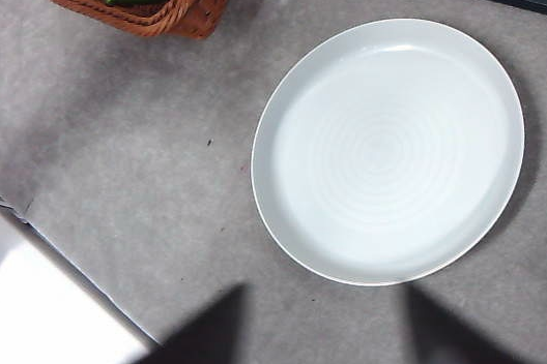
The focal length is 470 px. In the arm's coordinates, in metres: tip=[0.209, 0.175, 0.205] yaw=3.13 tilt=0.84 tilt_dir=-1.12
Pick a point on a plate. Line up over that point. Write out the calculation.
Plate: at (389, 148)
Going straight down, the gripper lands at: (457, 332)
Offset right in the image ≈ -0.032 m
Offset up in the image ≈ 0.120 m
Image right, in the arm's axes = (cos(yaw), sin(yaw)) = (cos(3.13), sin(3.13)) = (-1.000, 0.012)
Image up, in the arm's axes = (-sin(yaw), cos(yaw)) = (-0.012, -1.000)
Move = offset right × image right + offset up × image up = -0.032 × (-1.000, 0.012) + 0.120 × (-0.012, -1.000) = (0.031, -0.120) m
Target = tip + move = (0.209, 0.175) + (0.031, -0.120) = (0.240, 0.055) m
Length of the move = √(0.031² + (-0.120)²) = 0.124 m
Lined up before moving (within 0.02 m)? 0.124 ≥ 0.02, so no
